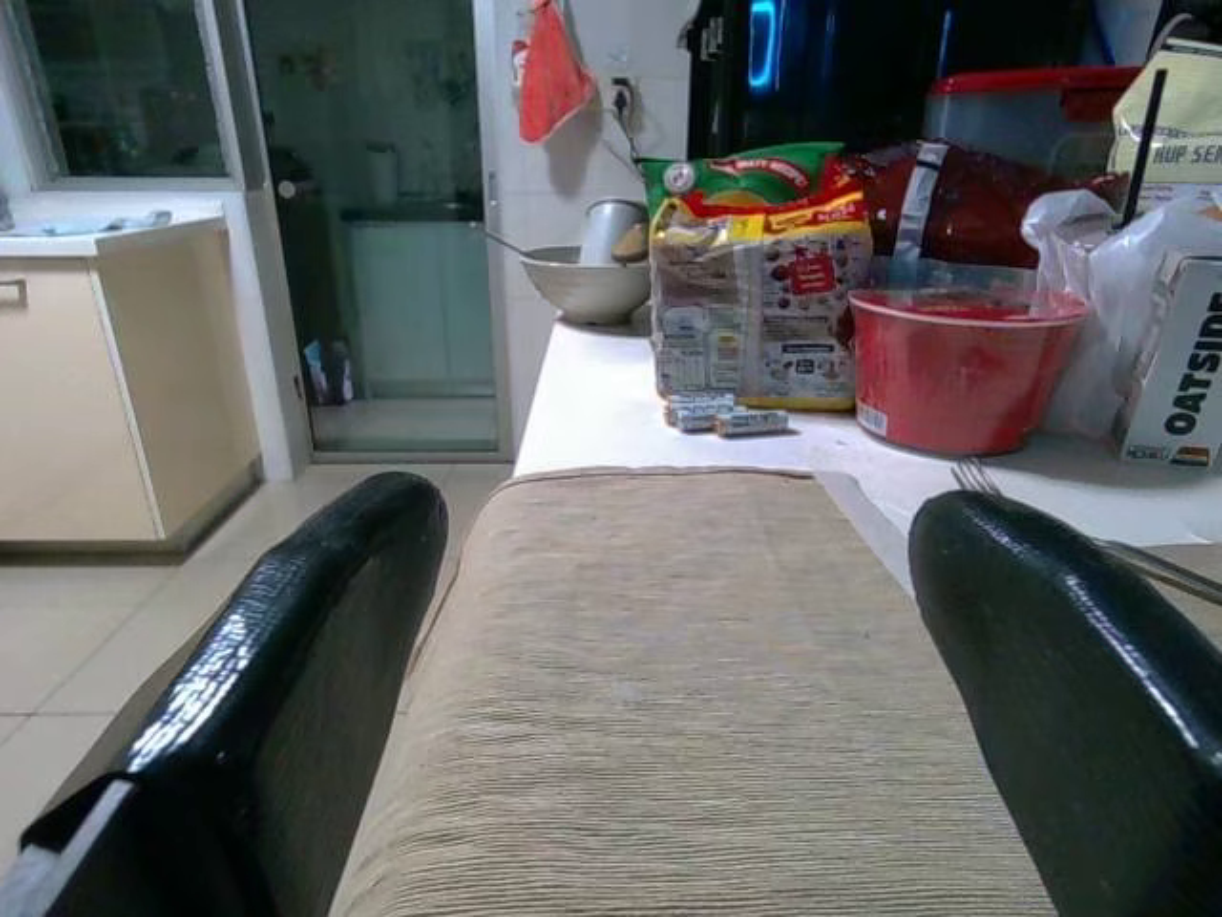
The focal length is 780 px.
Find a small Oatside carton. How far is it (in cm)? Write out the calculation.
Position in the image: (1169, 421)
Edges: (1167, 256), (1167, 463)
Apparent span = 463 - 256 = 207 px
Physical span ≈ 11.9 cm
Distance from the camera = focal length × physical span / apparent span = 780 × 11.9 / 207 = 44.8 cm
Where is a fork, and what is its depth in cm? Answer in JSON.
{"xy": [969, 472], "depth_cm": 44.0}
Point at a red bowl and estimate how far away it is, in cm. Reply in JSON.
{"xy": [961, 367], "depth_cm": 43.6}
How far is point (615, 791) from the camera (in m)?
0.21
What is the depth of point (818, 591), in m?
0.32
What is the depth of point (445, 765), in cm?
22.4
